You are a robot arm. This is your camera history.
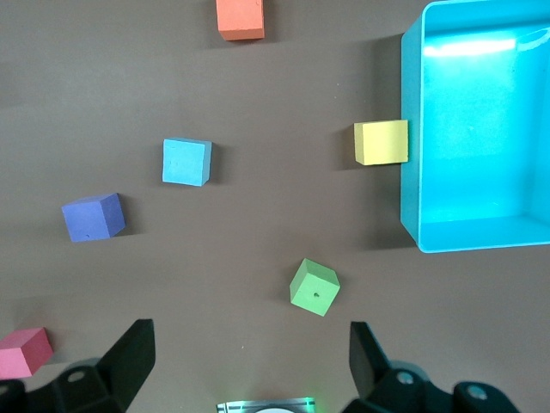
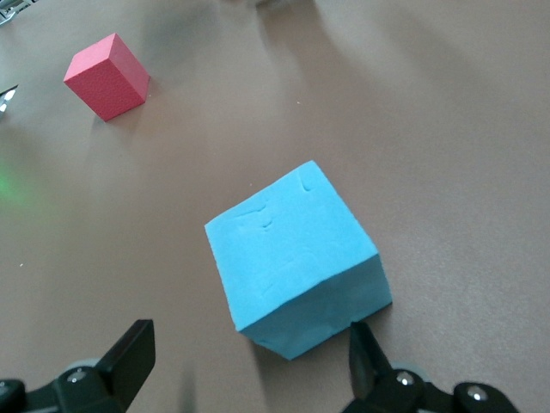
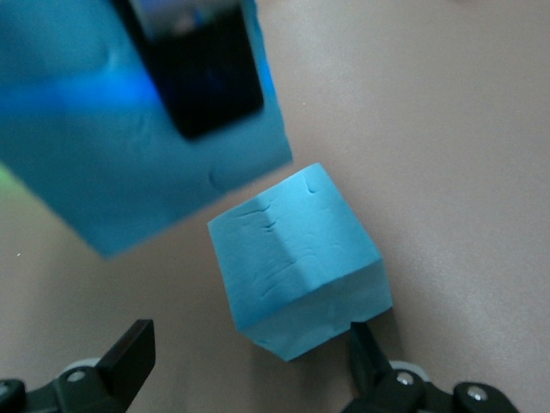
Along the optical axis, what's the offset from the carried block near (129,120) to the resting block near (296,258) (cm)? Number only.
2.7
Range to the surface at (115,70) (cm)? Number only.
9.7
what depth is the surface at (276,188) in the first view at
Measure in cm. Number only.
55.4
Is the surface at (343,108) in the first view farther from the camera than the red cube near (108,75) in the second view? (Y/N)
Y
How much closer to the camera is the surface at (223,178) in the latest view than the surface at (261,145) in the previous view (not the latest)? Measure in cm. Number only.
13.8
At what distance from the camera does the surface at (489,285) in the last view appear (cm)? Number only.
16.1
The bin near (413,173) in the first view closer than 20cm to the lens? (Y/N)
N
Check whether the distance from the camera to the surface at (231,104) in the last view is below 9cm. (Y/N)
N
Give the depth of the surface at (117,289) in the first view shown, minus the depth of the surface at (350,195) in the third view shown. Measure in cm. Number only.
38.5
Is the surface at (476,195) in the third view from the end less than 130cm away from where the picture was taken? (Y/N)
Y
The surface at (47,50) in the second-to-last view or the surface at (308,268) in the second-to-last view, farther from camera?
surface at (47,50) in the second-to-last view
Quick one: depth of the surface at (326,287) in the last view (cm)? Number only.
12.8
